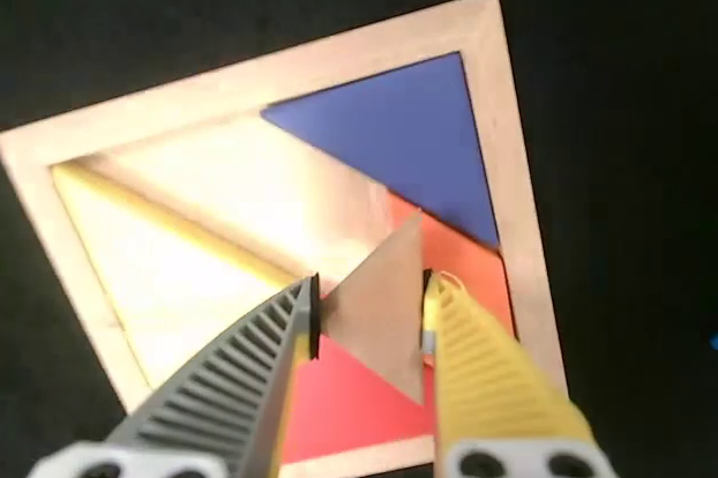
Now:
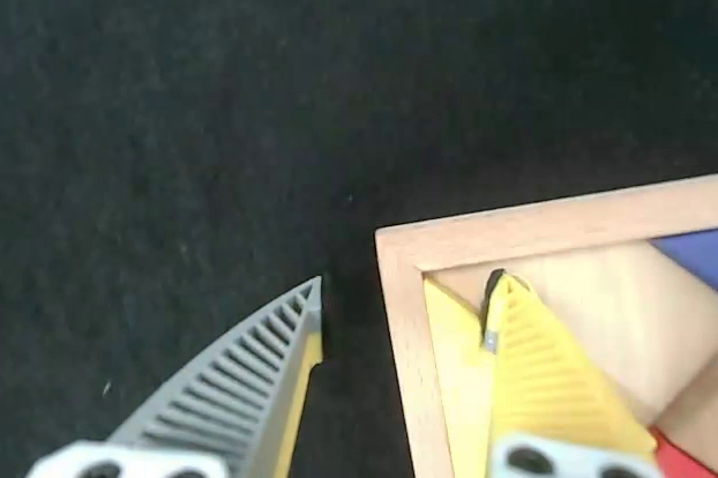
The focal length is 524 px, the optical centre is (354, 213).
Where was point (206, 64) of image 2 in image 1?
out of view
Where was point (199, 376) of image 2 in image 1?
on the gripper
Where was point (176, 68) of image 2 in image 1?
out of view
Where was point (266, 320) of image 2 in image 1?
on the gripper
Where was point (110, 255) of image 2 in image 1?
out of view
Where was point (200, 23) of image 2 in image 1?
out of view
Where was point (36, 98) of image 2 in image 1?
out of view
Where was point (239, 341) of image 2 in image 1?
on the gripper
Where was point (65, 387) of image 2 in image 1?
out of view
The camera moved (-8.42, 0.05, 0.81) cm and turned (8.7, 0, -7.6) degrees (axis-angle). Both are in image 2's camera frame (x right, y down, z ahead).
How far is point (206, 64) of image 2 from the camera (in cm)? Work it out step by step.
In image 1: out of view, so can't triangulate
Estimated depth ≈ 12.2 cm
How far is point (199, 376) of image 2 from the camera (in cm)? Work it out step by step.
In image 1: it moves with the camera, so can't triangulate
Estimated depth ≈ 9.3 cm
